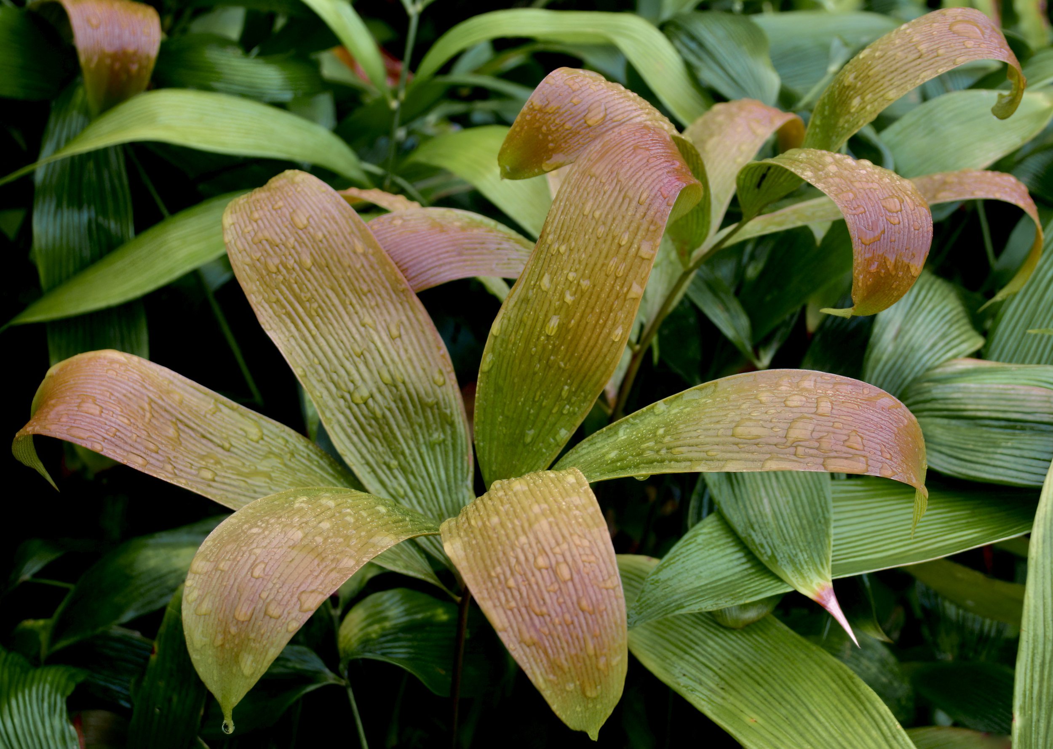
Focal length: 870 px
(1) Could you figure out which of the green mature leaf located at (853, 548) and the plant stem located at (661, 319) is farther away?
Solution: plant stem
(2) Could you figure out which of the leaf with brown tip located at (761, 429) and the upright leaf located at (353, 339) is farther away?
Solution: upright leaf
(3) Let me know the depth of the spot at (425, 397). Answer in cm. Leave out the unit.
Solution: 30.1
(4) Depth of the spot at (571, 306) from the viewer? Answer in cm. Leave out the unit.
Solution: 26.6
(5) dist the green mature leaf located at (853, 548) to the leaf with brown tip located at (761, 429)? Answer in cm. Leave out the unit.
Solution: 8.9
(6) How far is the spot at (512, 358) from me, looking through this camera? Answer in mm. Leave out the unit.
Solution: 278
